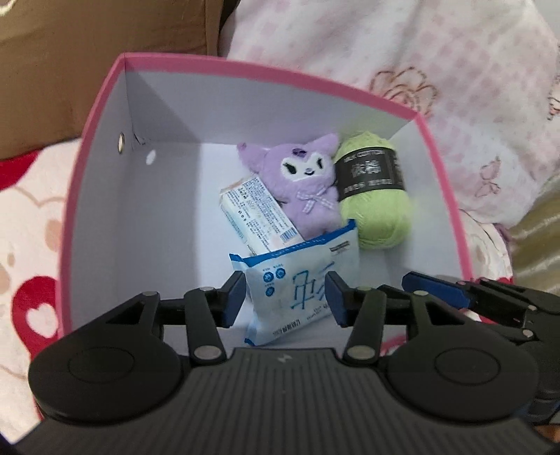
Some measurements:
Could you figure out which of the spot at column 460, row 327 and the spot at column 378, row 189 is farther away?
the spot at column 378, row 189
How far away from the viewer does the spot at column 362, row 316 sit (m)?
0.079 metres
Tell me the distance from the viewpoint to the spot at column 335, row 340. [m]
0.229 metres
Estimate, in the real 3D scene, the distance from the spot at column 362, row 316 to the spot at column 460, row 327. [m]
0.034 metres
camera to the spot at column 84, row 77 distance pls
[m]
0.157 metres
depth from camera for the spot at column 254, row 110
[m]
0.218 metres
